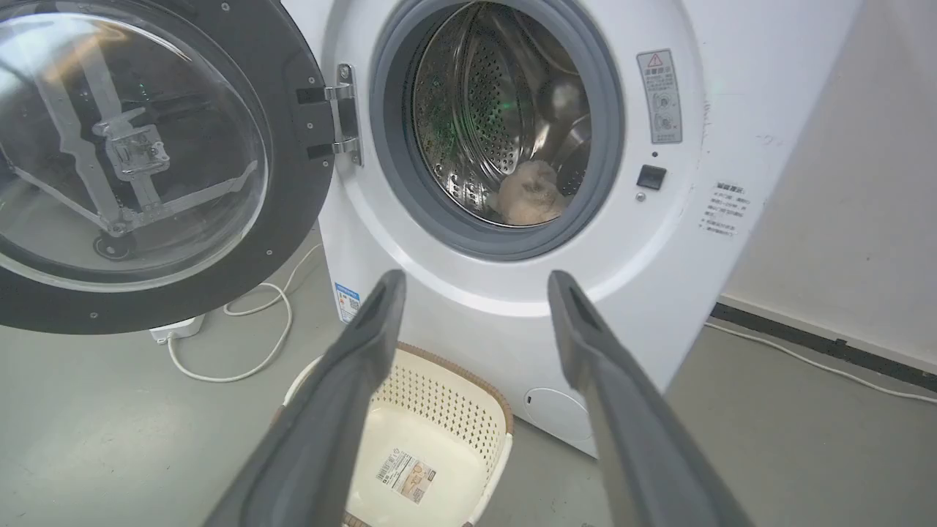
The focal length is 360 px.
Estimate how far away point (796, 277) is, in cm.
75.8
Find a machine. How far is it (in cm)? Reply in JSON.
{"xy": [509, 140], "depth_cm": 81.0}
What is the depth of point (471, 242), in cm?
51.7
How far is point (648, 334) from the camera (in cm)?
41.0
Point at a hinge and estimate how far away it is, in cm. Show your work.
Pixel: (340, 94)
Opposite edges: (337, 68), (345, 154)
Size in the image = sqrt((345 - 337)^2 + (154 - 68)^2) = 86 px
Physical size ≈ 11.6 cm
Distance from the camera = focal length * physical size / size in the image = 360 * 11.6 / 86 = 48.6 cm
